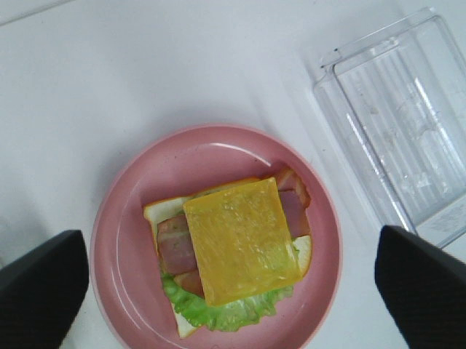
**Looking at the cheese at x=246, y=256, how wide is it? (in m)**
roughly 0.079 m

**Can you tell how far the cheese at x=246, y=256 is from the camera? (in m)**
roughly 0.296 m

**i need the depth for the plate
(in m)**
roughly 0.322 m

